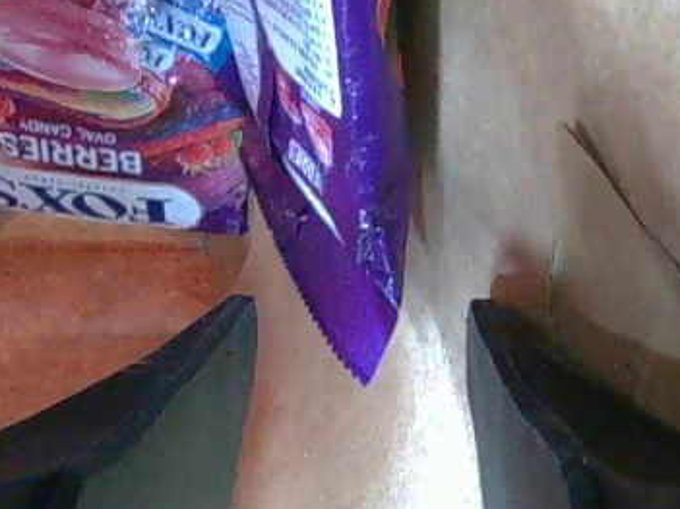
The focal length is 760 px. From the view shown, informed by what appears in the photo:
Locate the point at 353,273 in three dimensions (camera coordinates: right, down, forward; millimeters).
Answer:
(3, 4, 166)

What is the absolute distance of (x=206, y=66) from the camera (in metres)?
0.262

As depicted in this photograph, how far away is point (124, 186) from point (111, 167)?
0.034 feet

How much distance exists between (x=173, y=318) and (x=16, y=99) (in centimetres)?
12.5

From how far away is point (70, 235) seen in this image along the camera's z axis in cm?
34.9

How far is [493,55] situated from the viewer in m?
0.137

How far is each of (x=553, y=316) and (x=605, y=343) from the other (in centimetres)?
1.4

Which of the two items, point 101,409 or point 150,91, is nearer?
point 101,409

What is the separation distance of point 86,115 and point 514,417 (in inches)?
8.59

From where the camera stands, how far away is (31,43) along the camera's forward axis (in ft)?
0.828

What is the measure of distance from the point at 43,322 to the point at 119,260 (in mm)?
46

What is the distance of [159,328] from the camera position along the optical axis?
1.138 feet

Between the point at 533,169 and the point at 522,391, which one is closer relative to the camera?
the point at 522,391

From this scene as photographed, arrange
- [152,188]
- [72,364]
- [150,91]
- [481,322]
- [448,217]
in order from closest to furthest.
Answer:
1. [481,322]
2. [448,217]
3. [150,91]
4. [152,188]
5. [72,364]

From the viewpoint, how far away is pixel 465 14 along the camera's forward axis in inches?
5.62

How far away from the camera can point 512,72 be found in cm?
13.2

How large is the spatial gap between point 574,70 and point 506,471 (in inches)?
2.45

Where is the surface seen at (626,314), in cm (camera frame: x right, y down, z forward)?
(4.4, 0.9, 11.5)

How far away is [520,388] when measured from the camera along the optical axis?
99mm

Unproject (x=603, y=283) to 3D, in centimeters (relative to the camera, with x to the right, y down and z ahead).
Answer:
(4.2, 0.5, 11.9)

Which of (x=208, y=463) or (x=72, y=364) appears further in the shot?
(x=72, y=364)

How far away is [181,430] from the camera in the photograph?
10.1 centimetres

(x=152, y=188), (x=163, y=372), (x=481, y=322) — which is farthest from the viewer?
(x=152, y=188)
